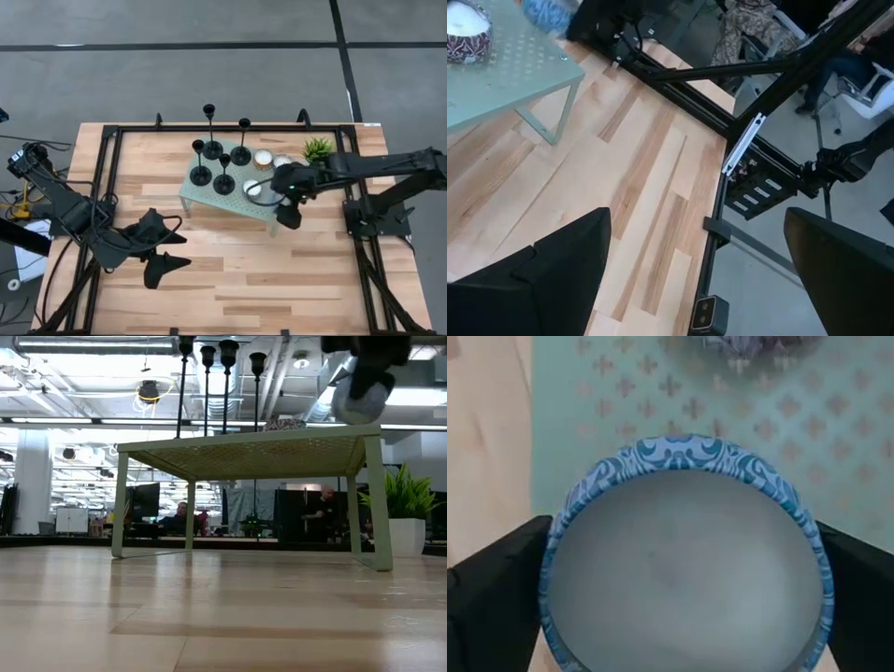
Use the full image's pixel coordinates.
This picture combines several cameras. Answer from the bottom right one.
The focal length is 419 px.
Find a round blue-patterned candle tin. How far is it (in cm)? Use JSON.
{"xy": [685, 569], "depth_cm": 9.0}
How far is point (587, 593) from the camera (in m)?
0.088
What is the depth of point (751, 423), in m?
0.142
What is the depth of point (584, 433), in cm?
14.8
